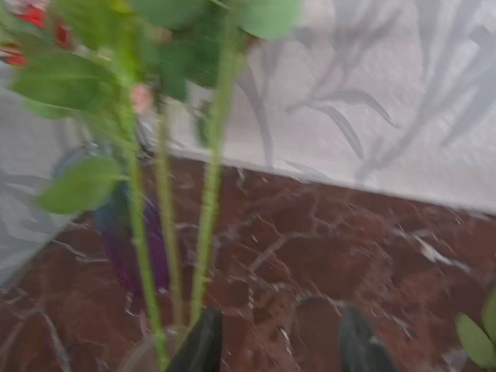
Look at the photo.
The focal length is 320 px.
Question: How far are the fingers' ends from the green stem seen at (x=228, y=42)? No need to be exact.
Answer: 14 cm

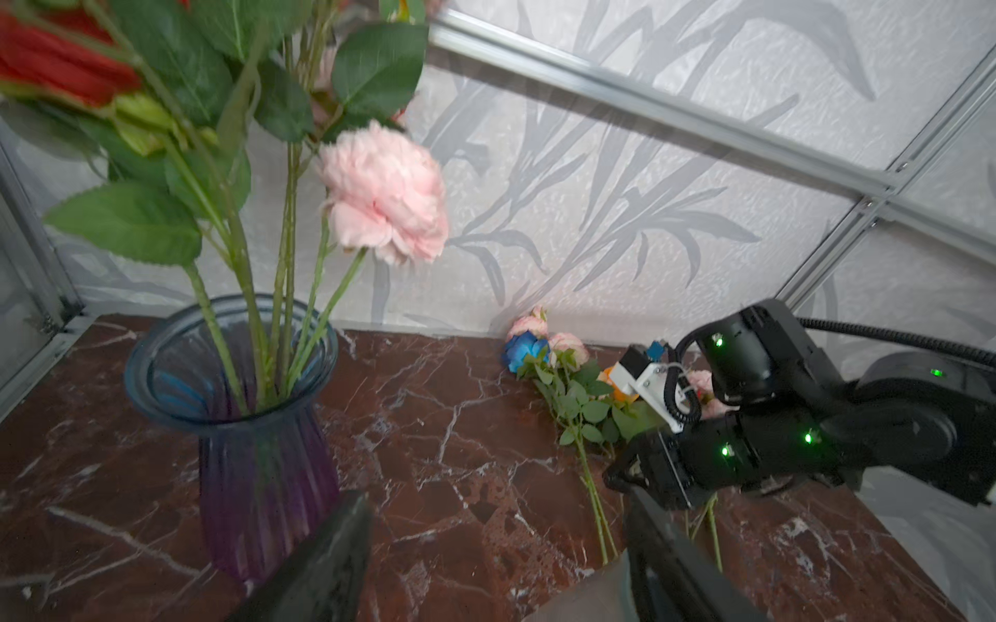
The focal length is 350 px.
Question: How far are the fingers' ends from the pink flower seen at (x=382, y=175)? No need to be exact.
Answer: 14 cm

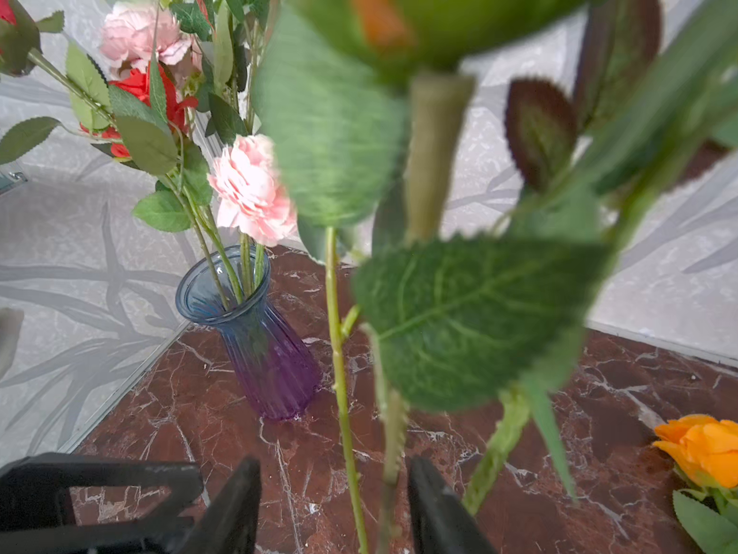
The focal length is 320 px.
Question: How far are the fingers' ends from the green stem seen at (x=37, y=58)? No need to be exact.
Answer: 30 cm

